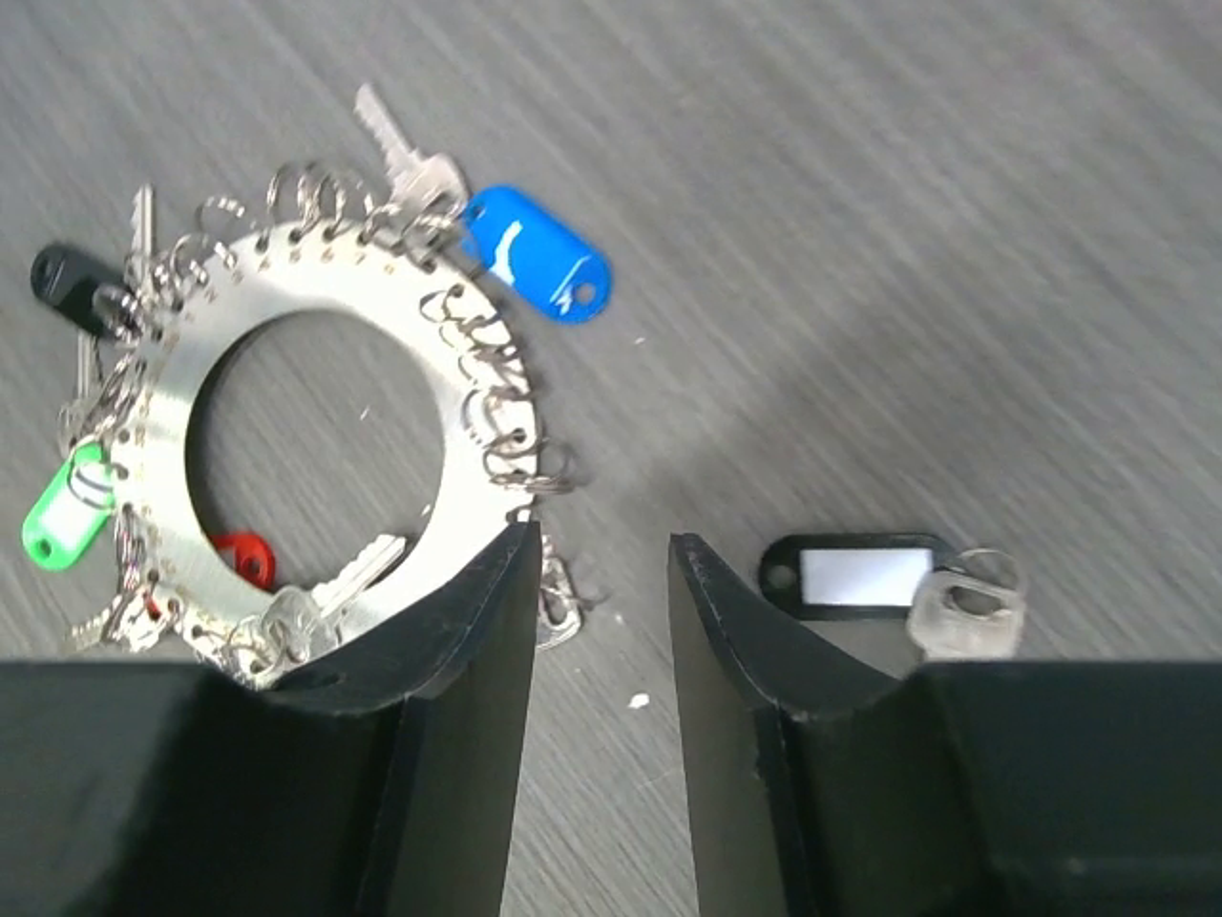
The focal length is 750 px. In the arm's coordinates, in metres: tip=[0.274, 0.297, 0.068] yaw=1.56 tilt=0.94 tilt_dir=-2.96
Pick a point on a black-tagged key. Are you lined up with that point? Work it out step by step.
Black-tagged key: pixel (869, 574)
Where the gripper would land if lowered straight down: (651, 533)
Offset right in the picture ≈ 0.055 m
Offset up in the picture ≈ -0.008 m
Picture right, in the arm's axes = (cos(yaw), sin(yaw)) = (cos(1.56), sin(1.56)) = (0.011, 1.000)
Picture up, in the arm's axes = (-sin(yaw), cos(yaw)) = (-1.000, 0.011)
Move = offset right × picture right + offset up × picture up = 0.055 × (0.011, 1.000) + (-0.008) × (-1.000, 0.011) = (0.009, 0.055) m
Goal = tip + move = (0.274, 0.297) + (0.009, 0.055) = (0.283, 0.352) m
Length of the move = √(0.009² + 0.055²) = 0.056 m
Lined up (within 0.02 m)? 0.056 ≥ 0.02, so no
